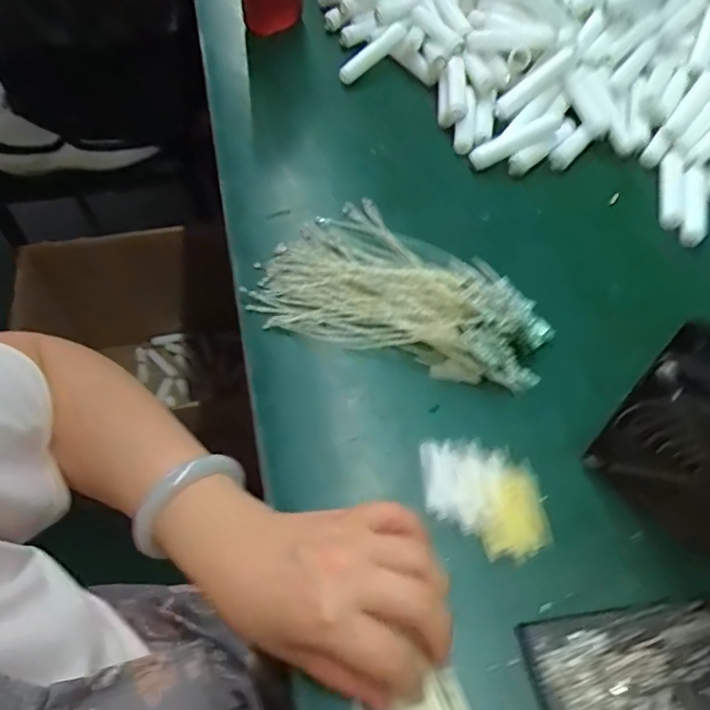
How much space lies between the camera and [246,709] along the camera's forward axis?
16.19 inches

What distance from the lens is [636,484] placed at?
1.195ft

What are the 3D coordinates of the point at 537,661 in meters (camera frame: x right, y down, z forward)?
(0.099, 0.166, 0.321)

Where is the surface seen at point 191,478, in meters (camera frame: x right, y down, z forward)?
(-0.094, 0.071, 0.339)

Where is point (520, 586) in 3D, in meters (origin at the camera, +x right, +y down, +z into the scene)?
(0.098, 0.137, 0.351)

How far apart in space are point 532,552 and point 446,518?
0.180ft

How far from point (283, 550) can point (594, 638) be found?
17.9 centimetres

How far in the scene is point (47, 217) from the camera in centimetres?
127.5

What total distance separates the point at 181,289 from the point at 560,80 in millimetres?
929

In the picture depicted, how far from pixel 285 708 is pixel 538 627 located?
0.228 meters

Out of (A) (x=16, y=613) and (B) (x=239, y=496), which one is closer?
(A) (x=16, y=613)

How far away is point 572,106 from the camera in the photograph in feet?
1.987

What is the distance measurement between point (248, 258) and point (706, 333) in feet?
1.106

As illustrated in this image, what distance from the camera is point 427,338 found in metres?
0.433

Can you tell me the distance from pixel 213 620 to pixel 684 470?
377mm

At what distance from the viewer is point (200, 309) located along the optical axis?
1.373 metres

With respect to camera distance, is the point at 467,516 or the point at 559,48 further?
the point at 559,48

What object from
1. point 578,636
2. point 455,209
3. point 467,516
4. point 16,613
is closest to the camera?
point 16,613

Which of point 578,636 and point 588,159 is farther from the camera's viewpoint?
point 588,159

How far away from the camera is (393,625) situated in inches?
11.33

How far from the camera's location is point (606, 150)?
589 mm

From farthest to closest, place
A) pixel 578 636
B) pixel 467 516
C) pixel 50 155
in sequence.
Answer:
pixel 50 155
pixel 467 516
pixel 578 636

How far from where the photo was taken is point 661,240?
1.708ft
